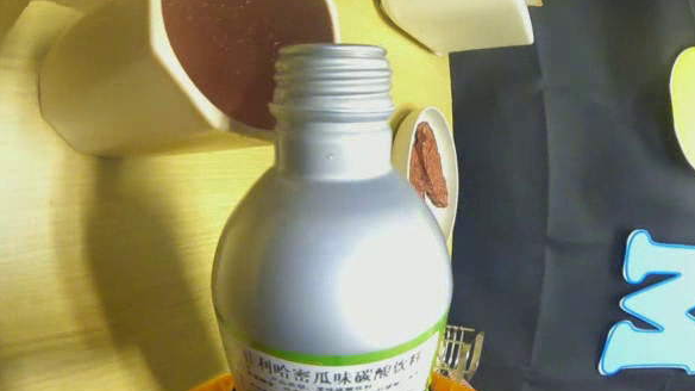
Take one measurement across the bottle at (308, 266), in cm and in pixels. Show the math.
Actual span ≈ 5.7 cm
Endpoints: (217, 247), (450, 298)
Span in pixels = √((450 - 217)² + (298 - 247)²) = 239 px
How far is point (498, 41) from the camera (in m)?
0.439
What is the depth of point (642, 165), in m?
0.518
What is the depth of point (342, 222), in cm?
8.0
